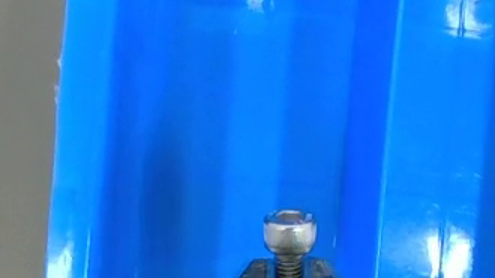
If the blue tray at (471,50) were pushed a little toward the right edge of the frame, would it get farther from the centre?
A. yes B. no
A. yes
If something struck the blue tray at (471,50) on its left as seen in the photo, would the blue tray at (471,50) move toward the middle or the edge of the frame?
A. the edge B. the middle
A. the edge
